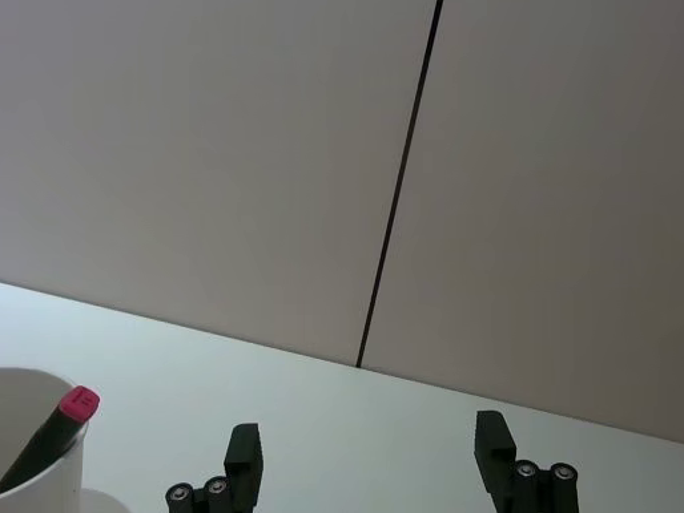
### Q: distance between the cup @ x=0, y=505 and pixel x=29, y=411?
roughly 6.9 cm

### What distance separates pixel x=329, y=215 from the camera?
Roughly 41.9 cm from the viewpoint.

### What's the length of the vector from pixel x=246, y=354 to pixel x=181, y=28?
I get 27.1 cm.

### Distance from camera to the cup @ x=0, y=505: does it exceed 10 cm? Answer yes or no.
yes

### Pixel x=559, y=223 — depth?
It's 37.8 cm away.

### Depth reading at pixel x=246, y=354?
Approximately 47.7 cm.

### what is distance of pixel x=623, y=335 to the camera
Somewhere near 40.2 cm.

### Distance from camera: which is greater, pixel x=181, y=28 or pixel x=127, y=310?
Looks like pixel x=127, y=310.

